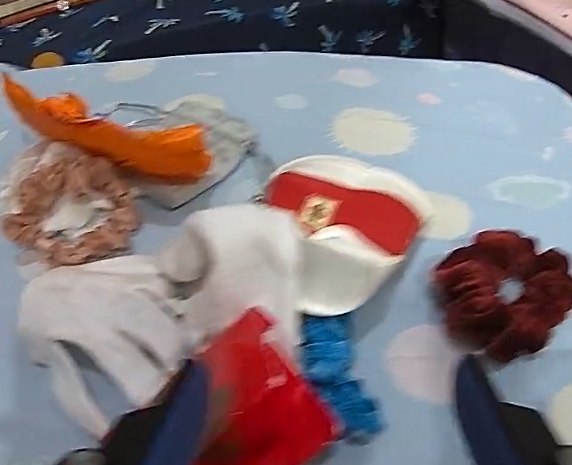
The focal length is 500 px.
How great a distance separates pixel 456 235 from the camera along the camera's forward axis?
0.29 meters

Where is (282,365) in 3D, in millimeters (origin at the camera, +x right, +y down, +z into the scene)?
(-2, 48, 173)

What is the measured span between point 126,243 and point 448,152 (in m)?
0.23

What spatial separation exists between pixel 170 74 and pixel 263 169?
16.3 centimetres

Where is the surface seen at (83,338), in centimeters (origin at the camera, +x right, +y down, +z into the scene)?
(-9.0, 4.7, 20.4)

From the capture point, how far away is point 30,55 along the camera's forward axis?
525 mm

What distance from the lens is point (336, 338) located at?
0.712 ft

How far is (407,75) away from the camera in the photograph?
1.401ft

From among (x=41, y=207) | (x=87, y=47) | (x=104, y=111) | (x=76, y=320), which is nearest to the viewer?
(x=76, y=320)

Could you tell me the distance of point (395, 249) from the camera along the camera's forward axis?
221 mm

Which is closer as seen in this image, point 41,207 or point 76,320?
point 76,320

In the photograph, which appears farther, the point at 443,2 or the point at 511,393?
the point at 443,2

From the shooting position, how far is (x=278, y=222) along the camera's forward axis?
0.620 feet

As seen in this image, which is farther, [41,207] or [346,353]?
[41,207]

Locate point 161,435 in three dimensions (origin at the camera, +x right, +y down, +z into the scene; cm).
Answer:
(-2.3, 3.7, 8.4)

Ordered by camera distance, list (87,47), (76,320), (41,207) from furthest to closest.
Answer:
(87,47) → (41,207) → (76,320)

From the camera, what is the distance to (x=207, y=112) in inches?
13.48

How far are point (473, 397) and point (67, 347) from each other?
18.2 centimetres

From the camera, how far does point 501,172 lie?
1.087 feet

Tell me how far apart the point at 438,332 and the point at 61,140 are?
0.24 meters

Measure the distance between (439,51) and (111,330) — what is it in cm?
78.7

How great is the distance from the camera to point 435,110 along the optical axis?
1.272 feet

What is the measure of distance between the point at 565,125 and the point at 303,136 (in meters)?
0.24
